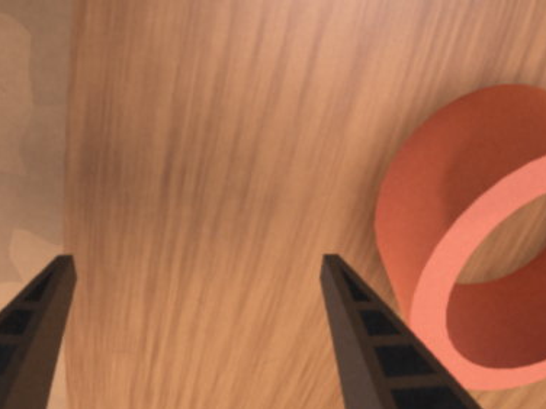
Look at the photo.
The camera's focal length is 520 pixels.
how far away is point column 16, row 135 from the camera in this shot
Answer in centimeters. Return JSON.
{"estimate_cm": 16.1}
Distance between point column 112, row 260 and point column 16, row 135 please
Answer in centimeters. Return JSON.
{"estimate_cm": 6.0}
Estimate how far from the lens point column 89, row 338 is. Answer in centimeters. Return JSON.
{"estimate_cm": 21.0}
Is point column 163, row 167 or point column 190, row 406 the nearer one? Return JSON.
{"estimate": "point column 163, row 167"}
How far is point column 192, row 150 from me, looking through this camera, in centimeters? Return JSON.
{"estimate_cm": 16.8}
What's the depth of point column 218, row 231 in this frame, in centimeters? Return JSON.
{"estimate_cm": 18.6}
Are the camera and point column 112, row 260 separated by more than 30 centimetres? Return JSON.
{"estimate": false}
